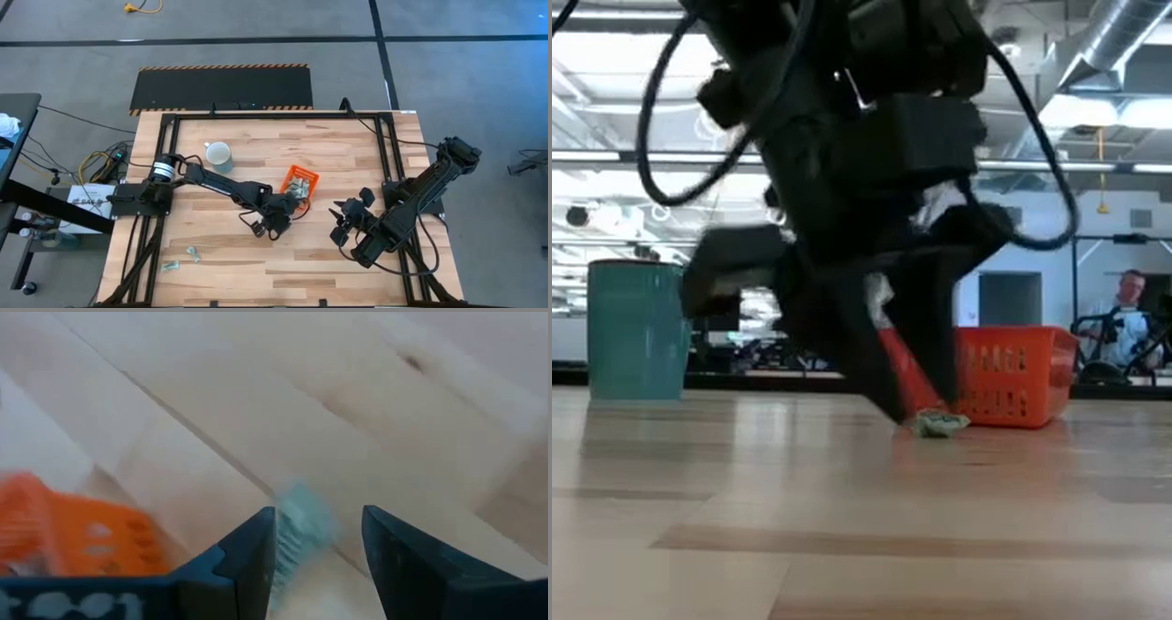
> Compute the lateral displacement of the sachet at (296, 513) from the center of the fingertips. No need to be exact. Tell me briefly.
9mm to the left, more or less.
> How far past the fingertips, in the pointing direction, is the sachet at (296, 513)? No need to be exact. Tell me briefly.
11mm from the fingertips.
